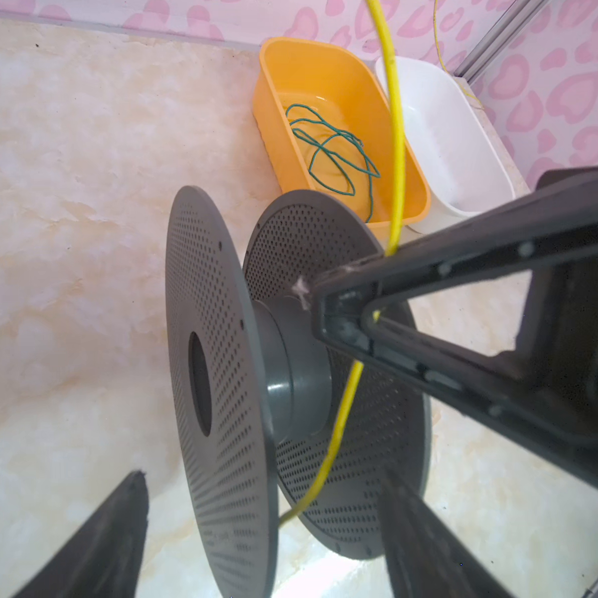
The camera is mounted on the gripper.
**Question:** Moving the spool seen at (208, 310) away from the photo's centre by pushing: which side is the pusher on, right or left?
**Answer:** right

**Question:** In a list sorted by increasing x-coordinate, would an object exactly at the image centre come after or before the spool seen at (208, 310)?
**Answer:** after

